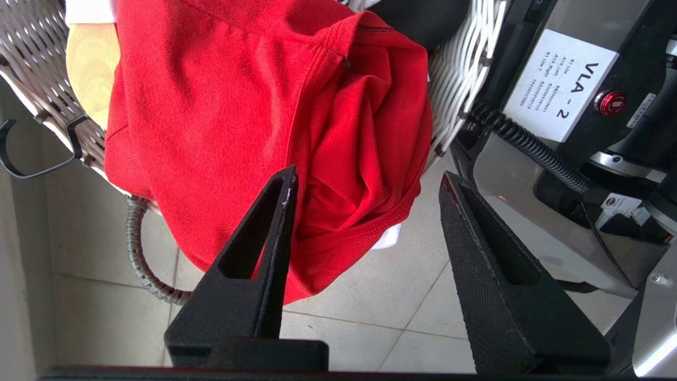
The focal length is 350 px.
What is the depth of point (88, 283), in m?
0.746
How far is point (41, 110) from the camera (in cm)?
24.3
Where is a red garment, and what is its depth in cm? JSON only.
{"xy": [254, 121], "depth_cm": 17.6}
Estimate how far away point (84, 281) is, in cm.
74.1
